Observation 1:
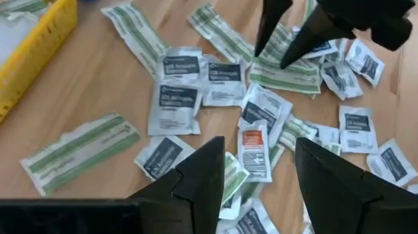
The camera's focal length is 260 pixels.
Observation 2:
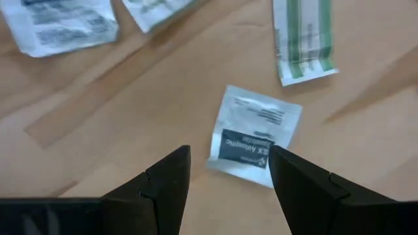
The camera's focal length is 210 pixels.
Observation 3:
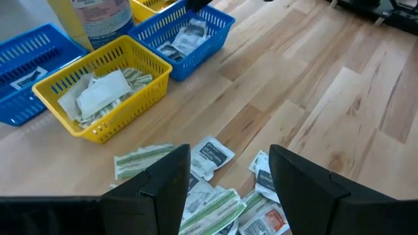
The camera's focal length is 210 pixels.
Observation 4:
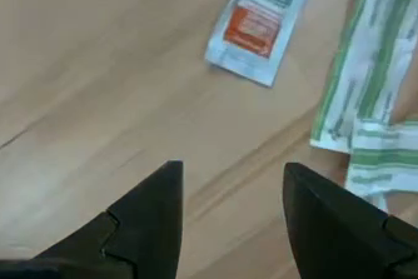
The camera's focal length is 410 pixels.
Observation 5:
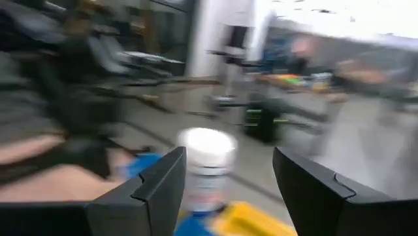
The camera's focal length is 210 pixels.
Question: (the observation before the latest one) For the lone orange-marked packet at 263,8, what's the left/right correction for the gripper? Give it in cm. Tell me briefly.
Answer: It's 1.5 cm to the right.

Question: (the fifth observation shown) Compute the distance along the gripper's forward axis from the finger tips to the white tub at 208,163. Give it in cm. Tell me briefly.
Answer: About 24.4 cm.

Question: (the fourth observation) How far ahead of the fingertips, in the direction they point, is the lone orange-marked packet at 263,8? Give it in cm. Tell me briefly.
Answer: Looks like 7.2 cm.

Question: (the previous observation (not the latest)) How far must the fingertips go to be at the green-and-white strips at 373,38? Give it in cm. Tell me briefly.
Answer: 10.2 cm.

